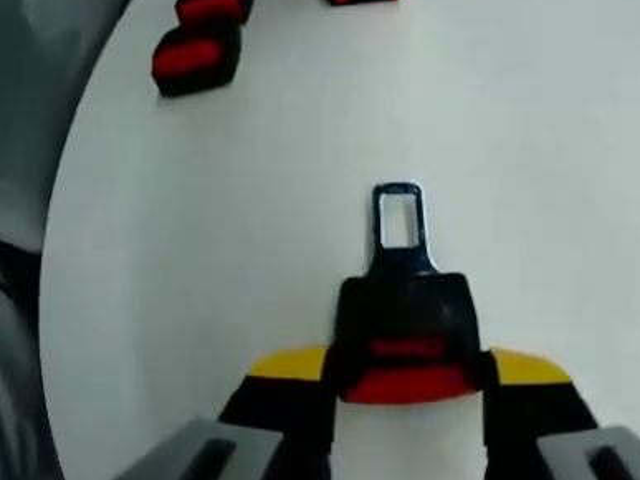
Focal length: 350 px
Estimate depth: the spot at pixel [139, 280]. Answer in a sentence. Its depth is about 15.8 centimetres.
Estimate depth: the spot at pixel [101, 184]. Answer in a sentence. Its depth is about 18.1 centimetres.
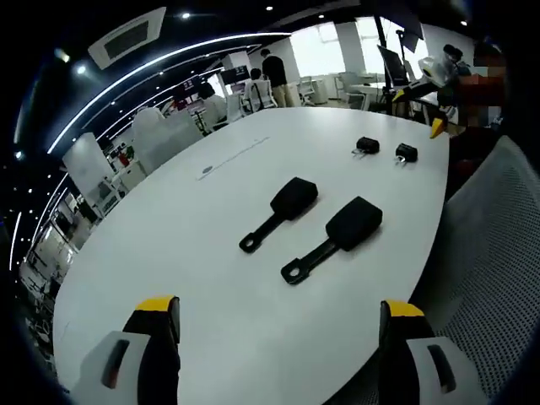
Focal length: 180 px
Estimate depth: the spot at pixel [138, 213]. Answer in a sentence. Its depth is about 48.6 centimetres.
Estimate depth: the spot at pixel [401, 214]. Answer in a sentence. Its depth is about 22.1 centimetres.
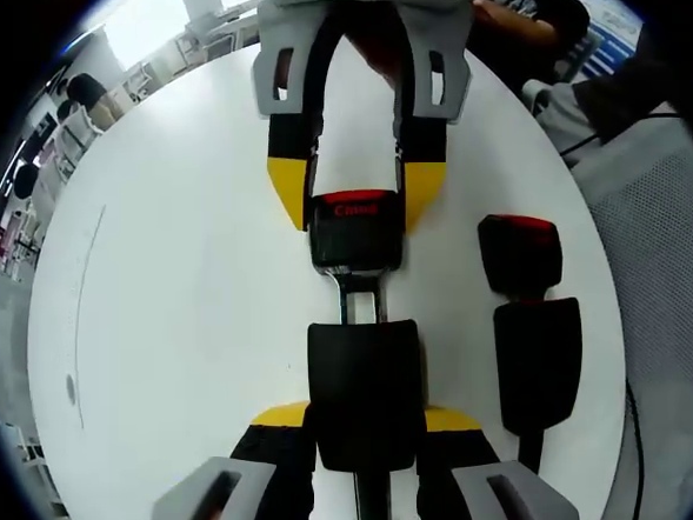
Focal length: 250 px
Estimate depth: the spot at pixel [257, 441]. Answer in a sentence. Its depth is about 6.3 centimetres.
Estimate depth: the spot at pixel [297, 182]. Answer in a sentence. Its depth is about 12.0 centimetres.
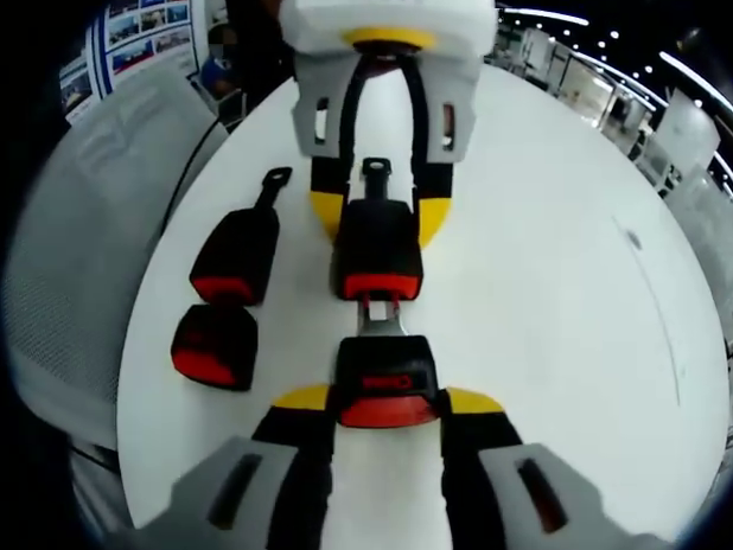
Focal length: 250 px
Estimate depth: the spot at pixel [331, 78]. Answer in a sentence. Its depth is about 9.3 centimetres.
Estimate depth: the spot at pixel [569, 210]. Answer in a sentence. Its depth is about 22.3 centimetres.
